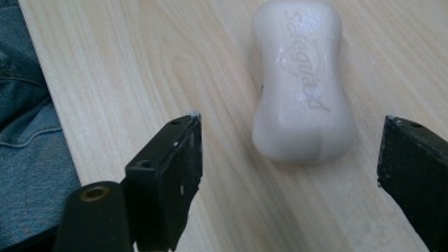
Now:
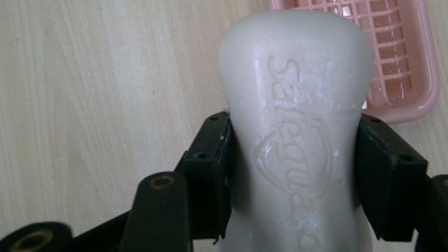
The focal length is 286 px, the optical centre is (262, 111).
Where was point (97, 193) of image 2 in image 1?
[172, 24]
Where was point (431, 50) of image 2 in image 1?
out of view
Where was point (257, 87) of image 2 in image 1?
moved
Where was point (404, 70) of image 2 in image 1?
out of view
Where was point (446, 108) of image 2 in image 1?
out of view
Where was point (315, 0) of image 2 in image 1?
out of view
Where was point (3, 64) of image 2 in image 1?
out of view
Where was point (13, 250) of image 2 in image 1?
on the gripper
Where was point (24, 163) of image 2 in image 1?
[91, 13]
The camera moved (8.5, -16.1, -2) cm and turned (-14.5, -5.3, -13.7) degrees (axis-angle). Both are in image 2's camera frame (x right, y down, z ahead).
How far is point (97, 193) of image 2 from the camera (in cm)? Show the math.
Same point in image 1: (172, 24)
Lens distortion: small
With the camera's turn undone = (172, 24) rotated by (14.5, 5.3, 13.7) degrees = (225, -79)
Disparity in y = -79 − 193 = -272 px
Pixels from centre = -79 − 111 = -190 px
Depth = (focal length × move down − pixels from centre × move ahead) ÷ disparity = (286 × (-16.1) − (-190) × (-2)) ÷ (-272) = (-4604.6 − 380) ÷ (-272) = -4984.6 ÷ (-272) = 18.3 cm
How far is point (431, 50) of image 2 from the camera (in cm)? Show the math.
Same point in image 1: out of view, so can't triangulate
Estimated depth ≈ 15.5 cm
